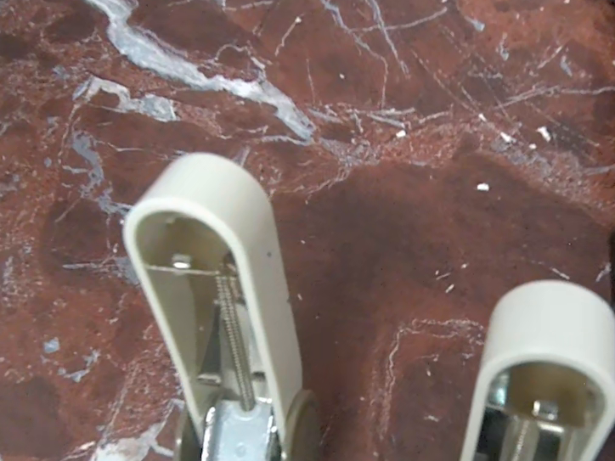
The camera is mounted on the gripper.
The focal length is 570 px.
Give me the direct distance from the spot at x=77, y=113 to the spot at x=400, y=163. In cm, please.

My estimate is 10.8 cm.

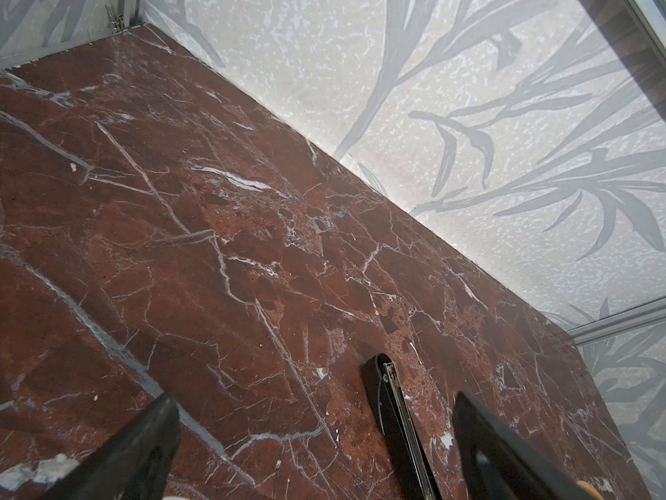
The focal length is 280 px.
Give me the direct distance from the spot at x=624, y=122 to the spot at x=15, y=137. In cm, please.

My estimate is 77.8 cm.

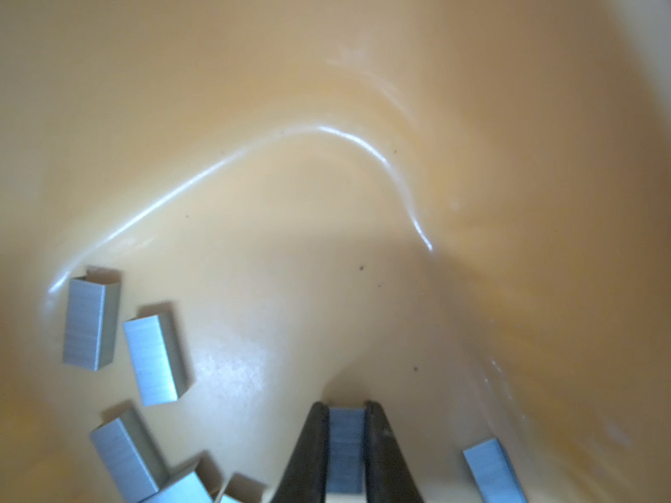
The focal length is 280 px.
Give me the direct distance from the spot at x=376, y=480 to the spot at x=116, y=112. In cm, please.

My estimate is 12.7 cm.

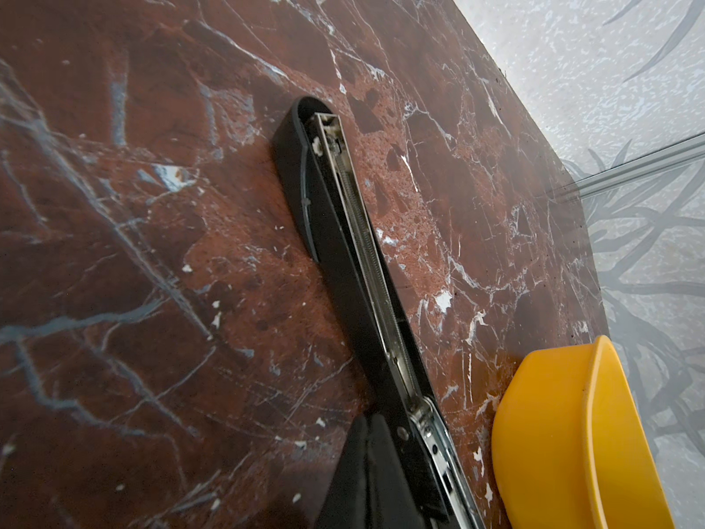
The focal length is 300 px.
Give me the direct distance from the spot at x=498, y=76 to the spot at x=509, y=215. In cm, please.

My estimate is 22.9 cm.

